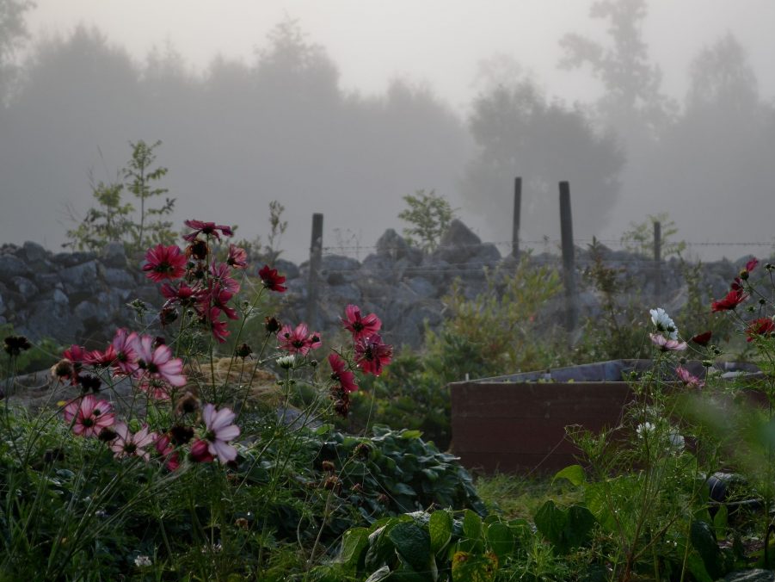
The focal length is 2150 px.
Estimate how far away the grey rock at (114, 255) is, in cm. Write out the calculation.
Edges: (101, 257), (127, 258)
Actual span ≈ 18.2 cm
Span in the image = √((127 − 101)² + (258 − 257)²) = 26 px
Depth = focal length × actual span ÷ span in the image = 2150 × 18.2 ÷ 26 = 1505.0 cm
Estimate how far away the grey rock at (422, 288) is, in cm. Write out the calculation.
Edges: (406, 279), (436, 296)
Actual span ≈ 31.3 cm
Span in the image = √((436 − 406)² + (296 − 279)²) = 34 px
Depth = focal length × actual span ÷ span in the image = 2150 × 31.3 ÷ 34 = 1979.3 cm
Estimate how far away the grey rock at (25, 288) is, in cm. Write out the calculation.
Edges: (15, 276), (33, 296)
Actual span ≈ 18.1 cm
Span in the image = √((33 − 15)² + (296 − 276)²) = 27 px
Depth = focal length × actual span ÷ span in the image = 2150 × 18.1 ÷ 27 = 1441.3 cm
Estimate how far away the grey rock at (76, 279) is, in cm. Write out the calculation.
Edges: (60, 275), (97, 275)
Actual span ≈ 25.0 cm
Span in the image = 97 − 60 = 37 px
Depth = focal length × actual span ÷ span in the image = 2150 × 25.0 ÷ 37 = 1452.7 cm
